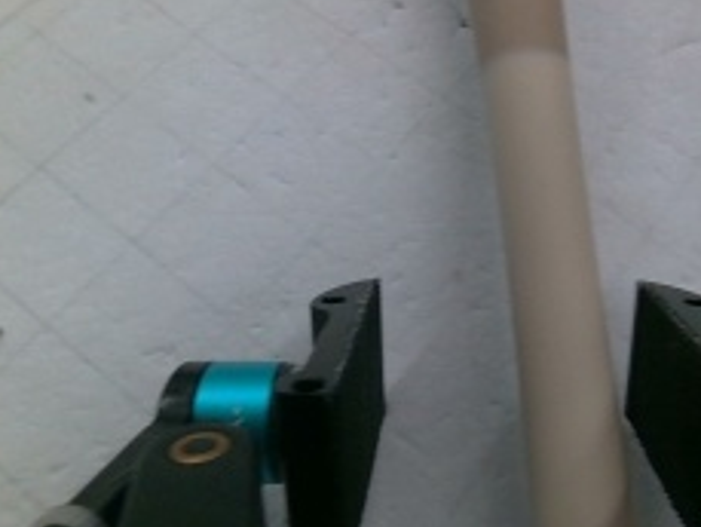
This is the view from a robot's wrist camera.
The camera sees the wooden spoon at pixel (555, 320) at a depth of 91 millimetres.
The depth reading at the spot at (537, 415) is 88 millimetres.
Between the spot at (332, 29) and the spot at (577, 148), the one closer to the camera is the spot at (577, 148).
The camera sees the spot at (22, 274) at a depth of 121 millimetres.
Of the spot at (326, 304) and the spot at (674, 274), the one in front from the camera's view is the spot at (326, 304).
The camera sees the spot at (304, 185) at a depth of 125 millimetres.
